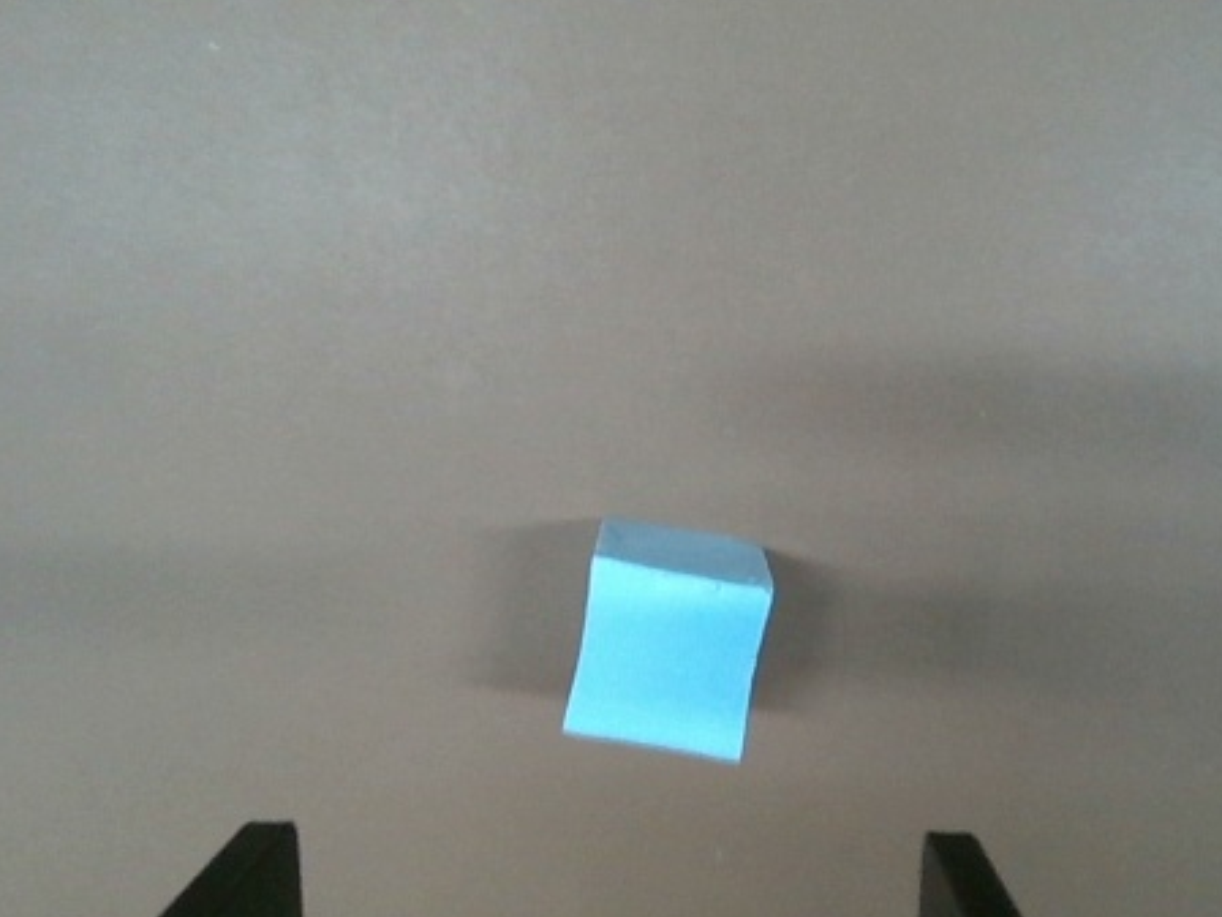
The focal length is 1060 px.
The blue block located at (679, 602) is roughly 5.5 centimetres across.
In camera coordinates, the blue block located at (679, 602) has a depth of 33.1 centimetres.
